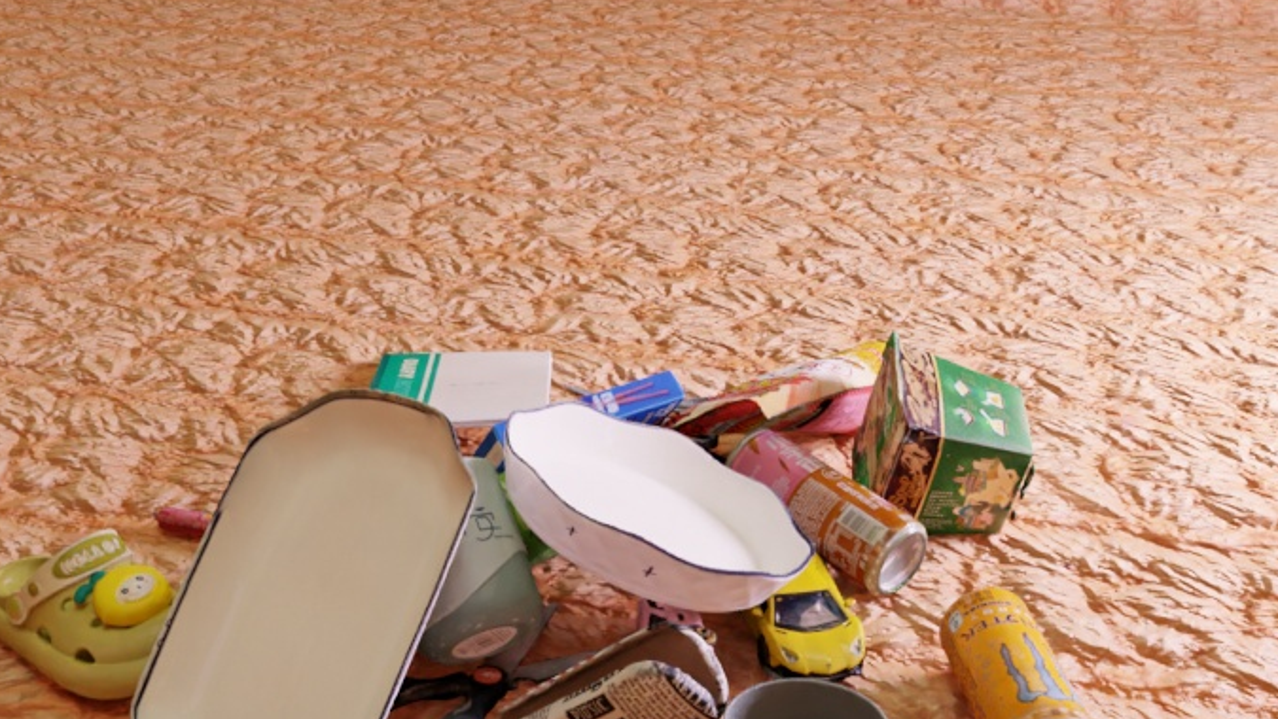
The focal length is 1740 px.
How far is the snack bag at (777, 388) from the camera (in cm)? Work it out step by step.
Endpoints: (665, 425), (882, 353)
Actual size ≈ 17.4 cm
Size in pixels = sqrt((882 - 665)^2 + (425 - 353)^2) = 229 px
Distance = focal length * actual size / size in pixels = 1740 * 17.4 / 229 = 132.2 cm
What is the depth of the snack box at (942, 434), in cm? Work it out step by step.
Endpoints: (866, 410), (1027, 483)
Actual size ≈ 12.8 cm
Size in pixels = sqrt((1027 - 866)^2 + (483 - 410)^2) = 177 px
Distance = focal length * actual size / size in pixels = 1740 * 12.8 / 177 = 125.8 cm
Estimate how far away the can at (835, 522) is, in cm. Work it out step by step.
Endpoints: (716, 447), (917, 571)
Actual size ≈ 16.3 cm
Size in pixels = sqrt((917 - 716)^2 + (571 - 447)^2) = 236 px
Distance = focal length * actual size / size in pixels = 1740 * 16.3 / 236 = 120.2 cm
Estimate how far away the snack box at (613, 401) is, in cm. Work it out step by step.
Endpoints: (473, 452), (683, 391)
Actual size ≈ 16.0 cm
Size in pixels = sqrt((683 - 473)^2 + (452 - 391)^2) = 219 px
Distance = focal length * actual size / size in pixels = 1740 * 16.0 / 219 = 127.1 cm
